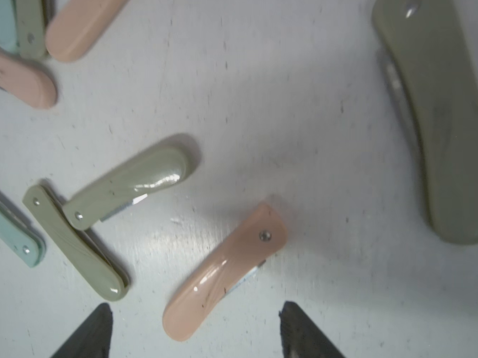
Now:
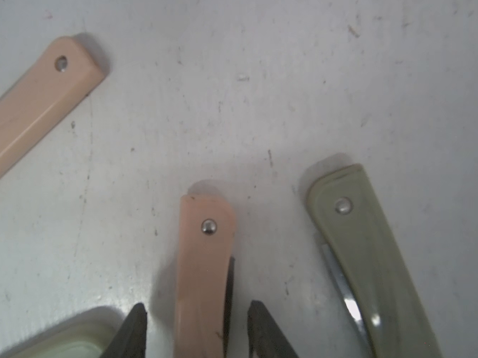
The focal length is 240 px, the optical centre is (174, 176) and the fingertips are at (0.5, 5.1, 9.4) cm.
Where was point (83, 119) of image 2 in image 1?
out of view
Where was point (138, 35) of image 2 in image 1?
out of view
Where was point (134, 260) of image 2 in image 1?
[207, 91]
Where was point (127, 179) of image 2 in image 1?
[203, 20]
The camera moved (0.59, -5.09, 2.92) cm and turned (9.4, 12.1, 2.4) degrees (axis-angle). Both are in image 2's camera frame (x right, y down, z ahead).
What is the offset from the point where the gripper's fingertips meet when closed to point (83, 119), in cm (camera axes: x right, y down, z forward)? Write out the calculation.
In image 1: out of view, so can't triangulate
Depth ≈ 10.4 cm
Right of the camera ≈ -4.0 cm
Down from the camera ≈ -2.3 cm
Offset = (right, down, depth) − fingertips = (-4.0, -2.3, 10.4) − (0.5, 5.1, 9.4) = (-4.5, -7.4, 1.0) cm
Between the fingers? no
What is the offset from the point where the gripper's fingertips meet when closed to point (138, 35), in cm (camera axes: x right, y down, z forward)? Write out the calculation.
In image 1: out of view, so can't triangulate
Depth ≈ 10.1 cm
Right of the camera ≈ -1.5 cm
Down from the camera ≈ -5.6 cm
Offset = (right, down, depth) − fingertips = (-1.5, -5.6, 10.1) − (0.5, 5.1, 9.4) = (-2.0, -10.7, 0.7) cm
Between the fingers? no
